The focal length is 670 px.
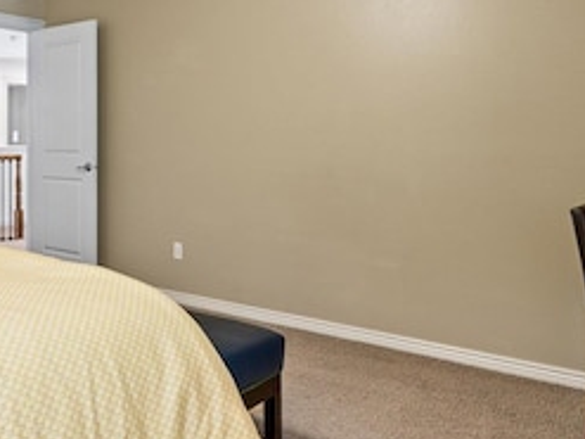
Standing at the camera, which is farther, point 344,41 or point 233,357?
point 344,41

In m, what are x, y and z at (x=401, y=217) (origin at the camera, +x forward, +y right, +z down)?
(3.86, 0.55, -0.03)

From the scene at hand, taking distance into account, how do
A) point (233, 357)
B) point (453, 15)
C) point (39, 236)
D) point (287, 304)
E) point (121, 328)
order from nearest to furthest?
point (121, 328) → point (233, 357) → point (453, 15) → point (287, 304) → point (39, 236)

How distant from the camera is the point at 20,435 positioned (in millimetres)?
1364

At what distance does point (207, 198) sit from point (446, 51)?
1.76 metres

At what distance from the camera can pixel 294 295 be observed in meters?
4.23

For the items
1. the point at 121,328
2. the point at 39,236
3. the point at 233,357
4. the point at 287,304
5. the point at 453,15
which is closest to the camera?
the point at 121,328

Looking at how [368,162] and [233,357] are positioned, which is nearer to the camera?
[233,357]

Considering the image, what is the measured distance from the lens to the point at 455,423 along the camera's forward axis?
3002 mm

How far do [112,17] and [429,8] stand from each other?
233 cm

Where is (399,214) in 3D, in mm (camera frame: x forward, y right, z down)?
(3865, 536, -45)

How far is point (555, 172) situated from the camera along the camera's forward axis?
3.46 meters

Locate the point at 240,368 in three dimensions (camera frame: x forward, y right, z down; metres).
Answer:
(2.23, -0.18, 0.47)

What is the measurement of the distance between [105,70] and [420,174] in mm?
2451

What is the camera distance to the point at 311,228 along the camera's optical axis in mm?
4130

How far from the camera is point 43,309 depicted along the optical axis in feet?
5.63

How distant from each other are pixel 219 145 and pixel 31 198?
177 centimetres

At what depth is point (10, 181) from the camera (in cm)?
759

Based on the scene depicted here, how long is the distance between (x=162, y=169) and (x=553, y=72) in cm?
247

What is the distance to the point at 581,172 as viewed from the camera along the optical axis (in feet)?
11.2

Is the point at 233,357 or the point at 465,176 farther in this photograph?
the point at 465,176

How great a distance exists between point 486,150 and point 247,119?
141cm

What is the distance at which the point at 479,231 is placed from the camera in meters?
3.67
